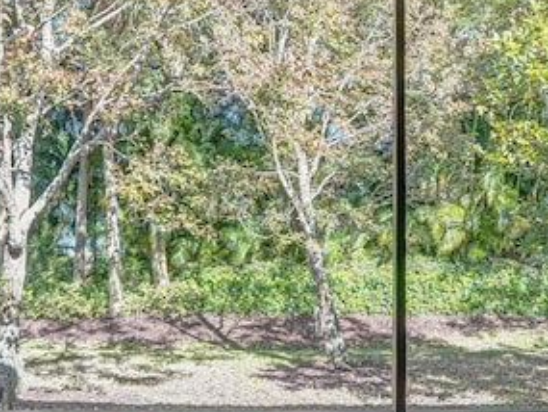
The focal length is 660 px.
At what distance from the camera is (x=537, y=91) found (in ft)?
13.0

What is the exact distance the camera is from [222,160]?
163 inches

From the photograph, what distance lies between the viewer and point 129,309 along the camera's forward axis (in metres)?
3.96

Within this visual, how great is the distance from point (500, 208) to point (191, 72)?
2085 millimetres

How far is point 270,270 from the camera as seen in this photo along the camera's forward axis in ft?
13.1

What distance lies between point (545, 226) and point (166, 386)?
7.93 feet

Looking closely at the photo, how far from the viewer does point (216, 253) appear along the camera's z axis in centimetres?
401

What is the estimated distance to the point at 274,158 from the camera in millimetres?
4136

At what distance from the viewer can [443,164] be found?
3800mm

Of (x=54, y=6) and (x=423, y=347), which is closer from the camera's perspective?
(x=423, y=347)

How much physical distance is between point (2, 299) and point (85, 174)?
875 mm

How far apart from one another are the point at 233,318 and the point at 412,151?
4.74 feet

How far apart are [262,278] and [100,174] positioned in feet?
3.86

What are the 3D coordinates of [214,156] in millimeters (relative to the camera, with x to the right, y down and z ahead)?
(-363, -294, 4165)

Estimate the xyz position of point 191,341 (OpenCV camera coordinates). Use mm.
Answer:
(-489, 818, 3919)

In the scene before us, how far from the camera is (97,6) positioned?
14.1 feet

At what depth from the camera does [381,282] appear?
3.86 meters

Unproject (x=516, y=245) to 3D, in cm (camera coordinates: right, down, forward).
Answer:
(144, 24, 381)

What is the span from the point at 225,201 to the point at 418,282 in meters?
1.29
